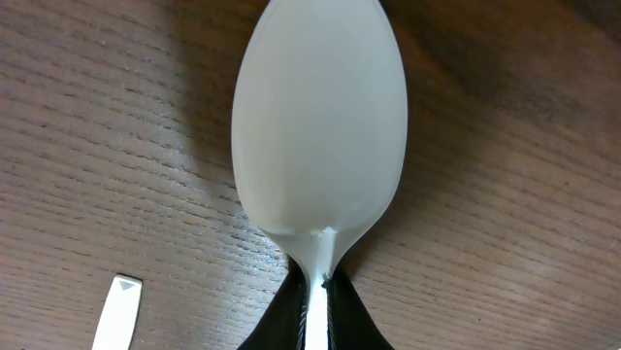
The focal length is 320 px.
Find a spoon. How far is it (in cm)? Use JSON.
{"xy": [317, 137], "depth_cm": 6.6}
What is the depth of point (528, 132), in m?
0.068
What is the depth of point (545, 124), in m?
0.067
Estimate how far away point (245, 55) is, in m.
0.058
